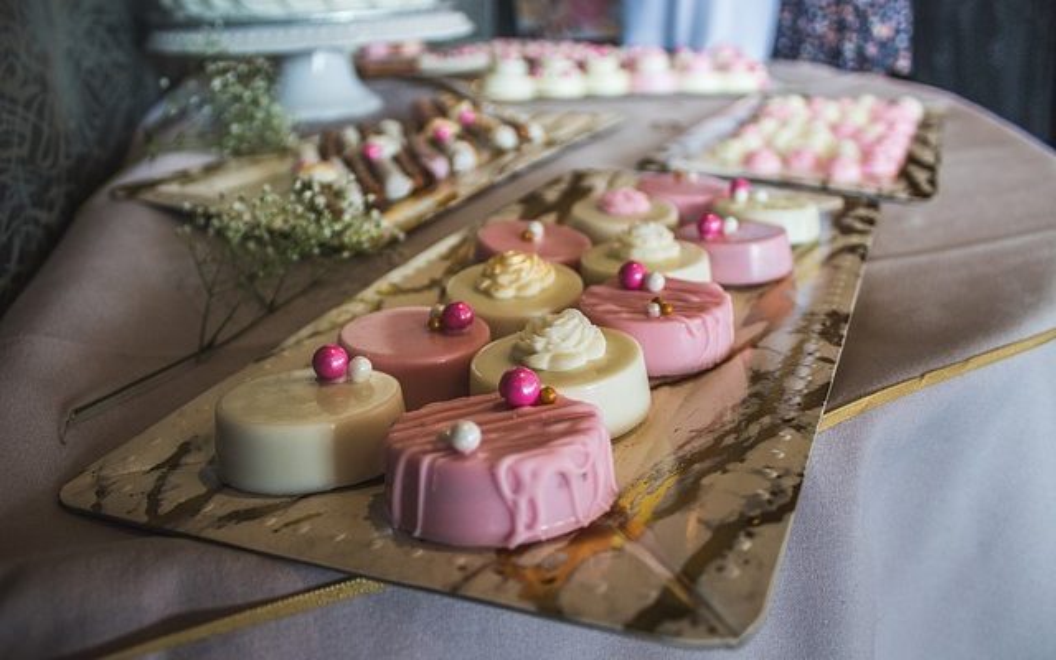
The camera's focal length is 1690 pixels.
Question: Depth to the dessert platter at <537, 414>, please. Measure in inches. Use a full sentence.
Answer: Along the camera's viewing axis, the dessert platter at <537, 414> is 17.9 in out.

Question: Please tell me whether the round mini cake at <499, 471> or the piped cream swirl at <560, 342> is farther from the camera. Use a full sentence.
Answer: From the camera's viewpoint, the farther of the round mini cake at <499, 471> and the piped cream swirl at <560, 342> is the piped cream swirl.

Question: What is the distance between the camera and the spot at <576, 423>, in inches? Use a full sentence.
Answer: Seen from the camera, the spot at <576, 423> lies at a depth of 17.7 in.

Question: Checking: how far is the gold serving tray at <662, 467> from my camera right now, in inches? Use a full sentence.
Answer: From the viewpoint of this photo, the gold serving tray at <662, 467> is 18.7 in away.

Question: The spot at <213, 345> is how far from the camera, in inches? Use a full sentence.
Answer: The spot at <213, 345> has a depth from the camera of 22.8 in.

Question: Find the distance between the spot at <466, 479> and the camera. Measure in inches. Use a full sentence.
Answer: The spot at <466, 479> lies at roughly 17.0 in from the camera.

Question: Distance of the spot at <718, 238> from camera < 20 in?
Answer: no

